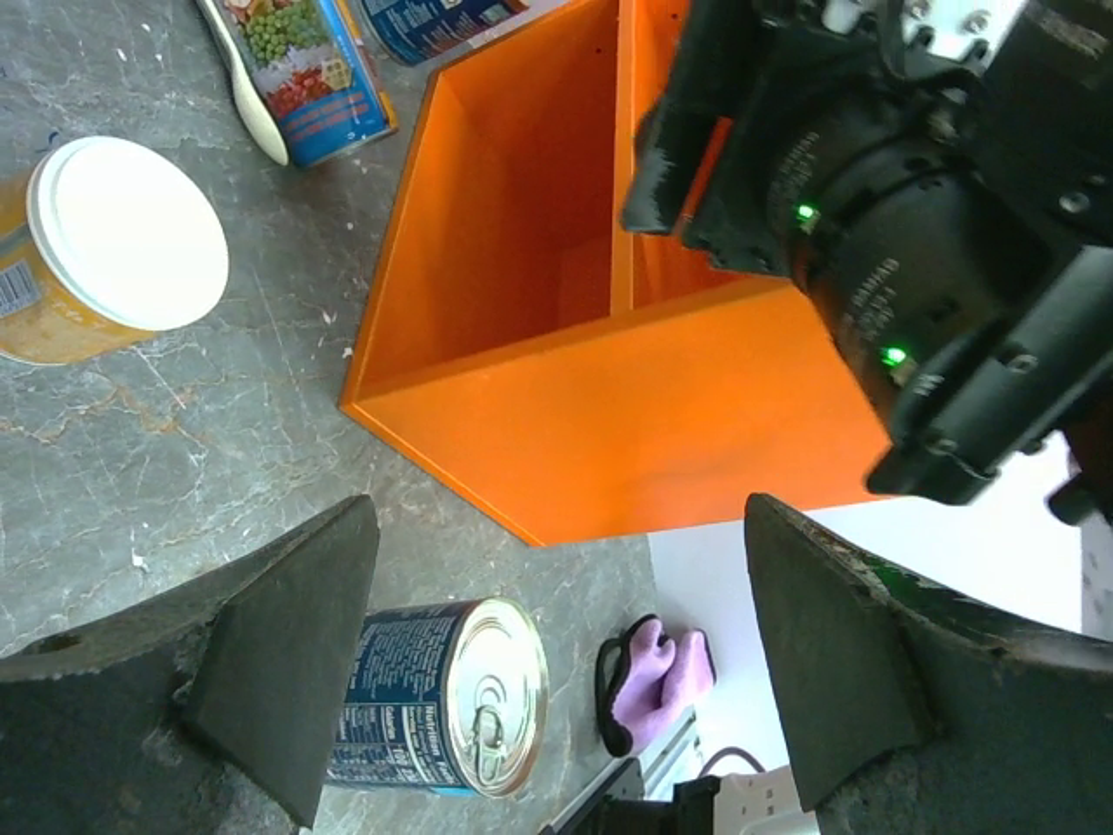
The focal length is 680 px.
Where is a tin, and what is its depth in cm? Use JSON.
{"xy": [446, 703], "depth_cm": 27.1}
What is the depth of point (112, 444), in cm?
28.0
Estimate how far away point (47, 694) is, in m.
0.056
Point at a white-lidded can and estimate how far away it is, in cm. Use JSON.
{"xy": [113, 247], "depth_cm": 22.3}
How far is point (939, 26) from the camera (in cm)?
19.1
